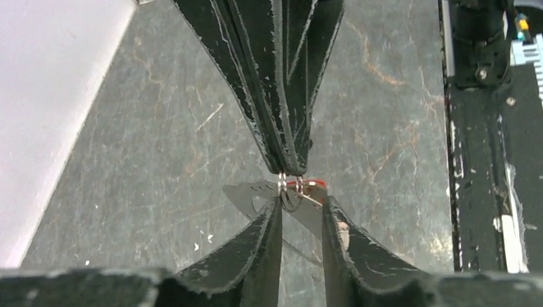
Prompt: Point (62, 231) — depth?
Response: Roughly 65.1cm.

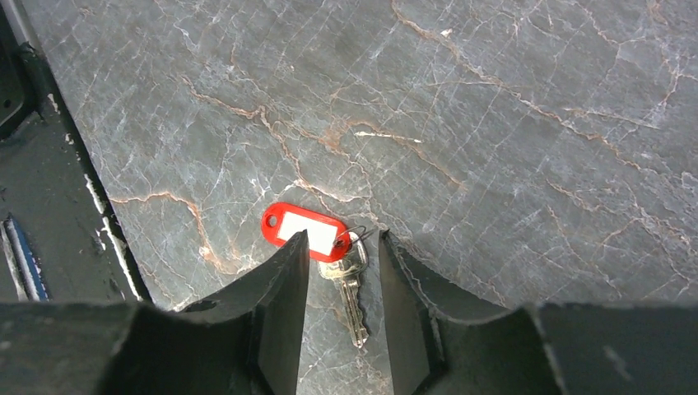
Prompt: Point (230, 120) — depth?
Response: Roughly 20.1cm.

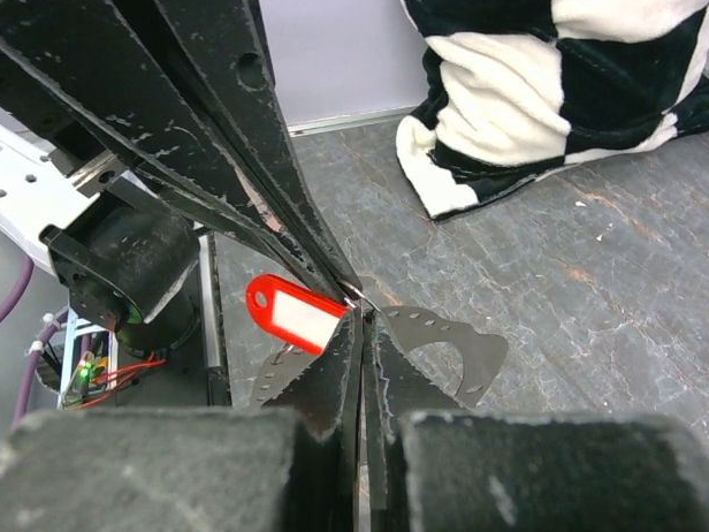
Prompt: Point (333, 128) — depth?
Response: Roughly 60.8cm.

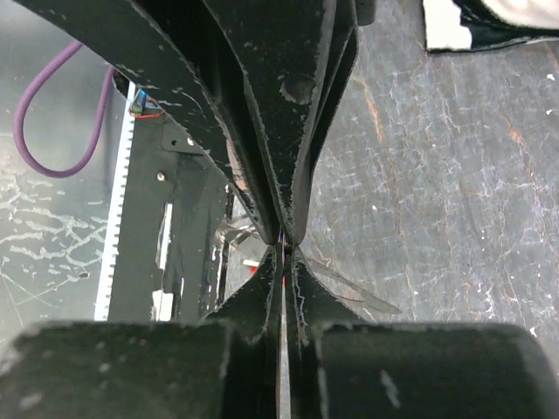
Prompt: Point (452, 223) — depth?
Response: Roughly 43.1cm.

